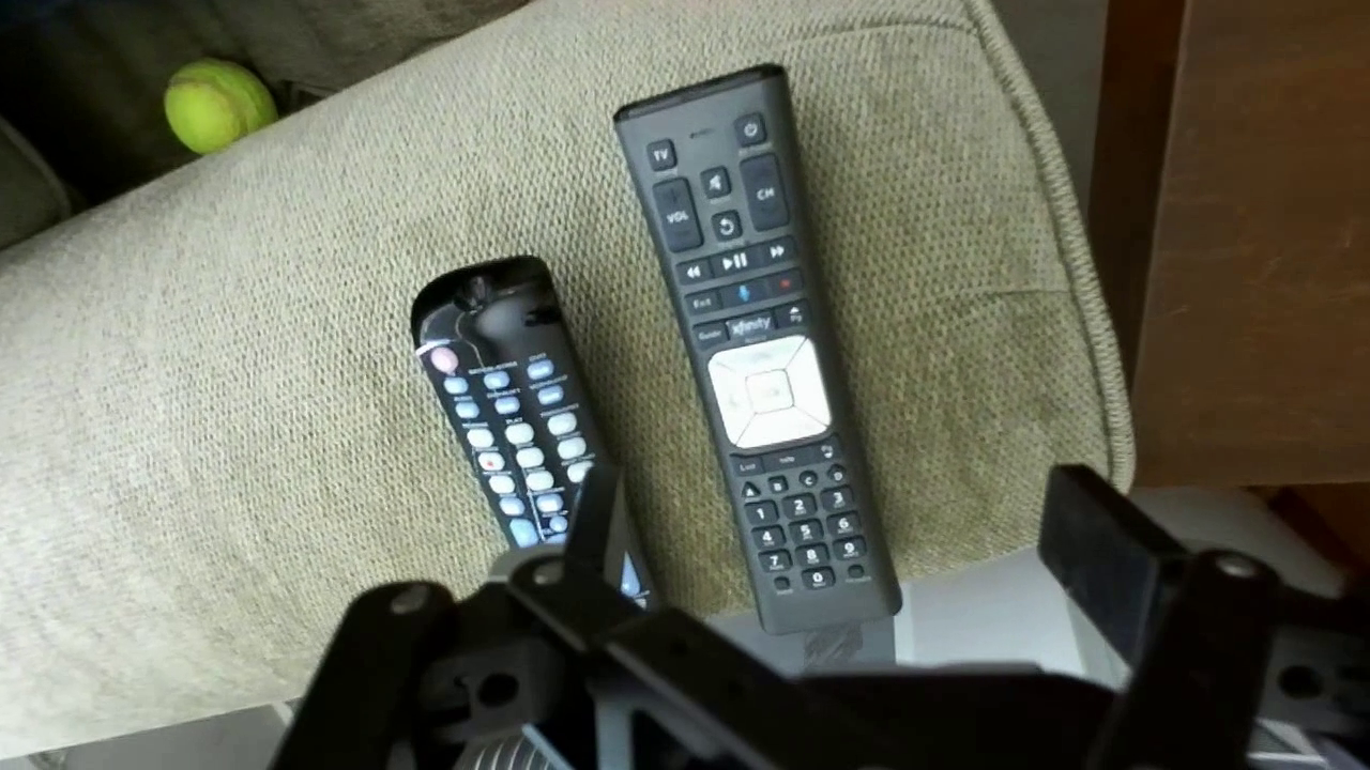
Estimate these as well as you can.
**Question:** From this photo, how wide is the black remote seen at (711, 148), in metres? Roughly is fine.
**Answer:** I'd estimate 0.05 metres.

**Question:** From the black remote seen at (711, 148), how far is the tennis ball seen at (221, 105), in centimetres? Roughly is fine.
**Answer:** My estimate is 42 centimetres.

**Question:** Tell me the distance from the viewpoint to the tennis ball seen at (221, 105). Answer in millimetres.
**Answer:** Depth: 494 millimetres.

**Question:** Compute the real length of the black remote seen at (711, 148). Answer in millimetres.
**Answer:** Around 183 millimetres long.

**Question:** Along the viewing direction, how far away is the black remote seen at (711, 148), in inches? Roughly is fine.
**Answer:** Looks like 9 inches.

